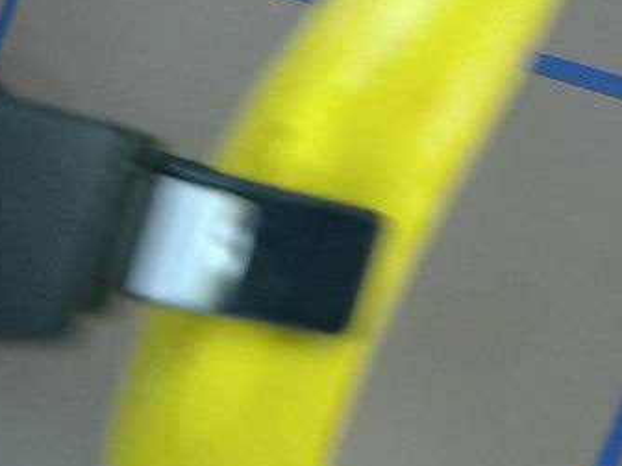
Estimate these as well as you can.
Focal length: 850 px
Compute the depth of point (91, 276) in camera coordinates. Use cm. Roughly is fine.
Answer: 13 cm.
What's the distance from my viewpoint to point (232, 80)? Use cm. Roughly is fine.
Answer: 45 cm.
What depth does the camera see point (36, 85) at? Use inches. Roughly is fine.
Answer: 20 in.
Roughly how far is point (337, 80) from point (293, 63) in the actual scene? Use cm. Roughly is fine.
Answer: 1 cm.
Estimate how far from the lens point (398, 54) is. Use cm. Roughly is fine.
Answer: 15 cm.
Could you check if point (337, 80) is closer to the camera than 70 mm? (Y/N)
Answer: N.
